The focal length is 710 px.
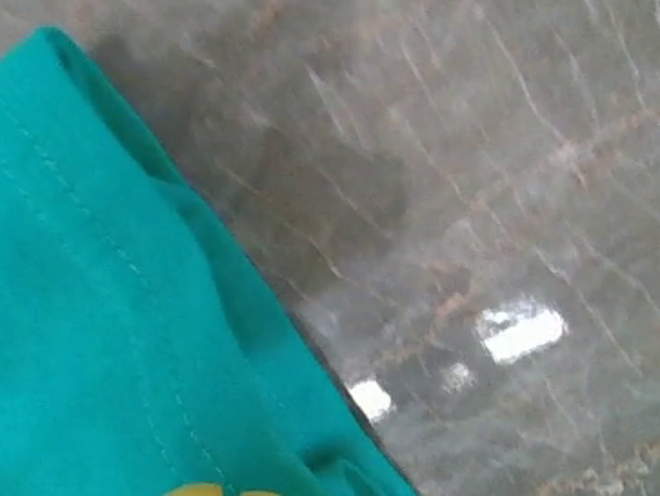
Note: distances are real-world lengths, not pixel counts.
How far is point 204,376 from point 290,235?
3.1 cm

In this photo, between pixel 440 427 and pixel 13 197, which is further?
pixel 440 427

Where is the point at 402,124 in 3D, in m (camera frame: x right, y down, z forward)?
(0.013, -0.022, 0.132)

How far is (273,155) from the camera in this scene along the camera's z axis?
13.1 centimetres

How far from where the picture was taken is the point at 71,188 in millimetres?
124

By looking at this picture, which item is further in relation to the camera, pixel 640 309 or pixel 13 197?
pixel 640 309

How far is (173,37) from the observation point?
124 mm

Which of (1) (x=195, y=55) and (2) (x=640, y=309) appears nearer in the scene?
(1) (x=195, y=55)

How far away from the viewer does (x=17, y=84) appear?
0.12 meters

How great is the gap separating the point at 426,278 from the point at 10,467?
0.09 metres

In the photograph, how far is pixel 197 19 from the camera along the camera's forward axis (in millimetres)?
123

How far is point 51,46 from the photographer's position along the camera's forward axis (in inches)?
4.67

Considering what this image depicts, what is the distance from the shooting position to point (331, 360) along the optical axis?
0.14 metres

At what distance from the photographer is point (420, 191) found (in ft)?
0.44

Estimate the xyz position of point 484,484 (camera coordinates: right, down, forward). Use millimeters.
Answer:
(32, 50, 154)

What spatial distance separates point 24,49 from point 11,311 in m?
0.05

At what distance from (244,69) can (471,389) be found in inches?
3.04

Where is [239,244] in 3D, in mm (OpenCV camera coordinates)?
(-17, -1, 135)

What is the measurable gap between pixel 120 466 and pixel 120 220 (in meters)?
0.05

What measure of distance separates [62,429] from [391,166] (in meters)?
0.08

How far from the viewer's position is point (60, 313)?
0.13 m
